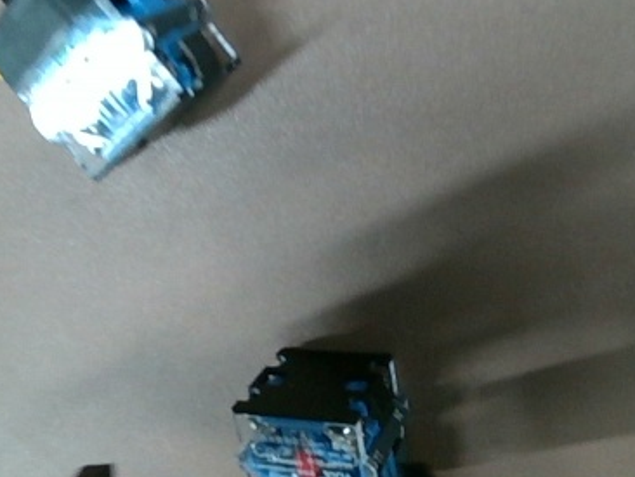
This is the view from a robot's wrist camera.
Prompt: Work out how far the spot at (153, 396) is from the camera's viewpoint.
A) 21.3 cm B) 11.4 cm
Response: A) 21.3 cm

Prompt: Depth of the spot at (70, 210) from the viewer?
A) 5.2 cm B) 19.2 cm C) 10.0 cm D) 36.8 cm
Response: B) 19.2 cm

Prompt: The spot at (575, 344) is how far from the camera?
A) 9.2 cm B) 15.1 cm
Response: B) 15.1 cm

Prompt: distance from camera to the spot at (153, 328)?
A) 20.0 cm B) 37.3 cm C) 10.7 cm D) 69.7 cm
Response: A) 20.0 cm

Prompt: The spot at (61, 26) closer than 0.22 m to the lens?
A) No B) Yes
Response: B) Yes

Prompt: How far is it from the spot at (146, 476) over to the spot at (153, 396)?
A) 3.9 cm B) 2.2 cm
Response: A) 3.9 cm

